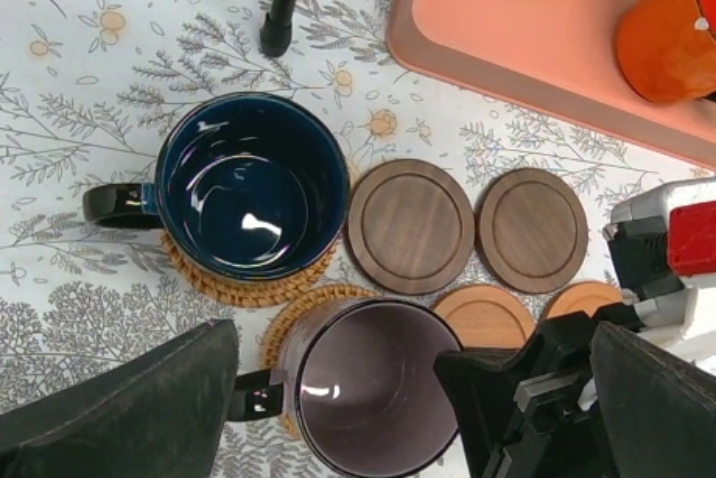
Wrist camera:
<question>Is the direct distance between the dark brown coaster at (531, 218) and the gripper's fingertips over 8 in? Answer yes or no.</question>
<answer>yes</answer>
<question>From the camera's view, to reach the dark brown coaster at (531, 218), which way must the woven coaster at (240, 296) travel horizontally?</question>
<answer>right</answer>
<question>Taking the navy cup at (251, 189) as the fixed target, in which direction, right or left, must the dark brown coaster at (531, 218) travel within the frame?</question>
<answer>left</answer>
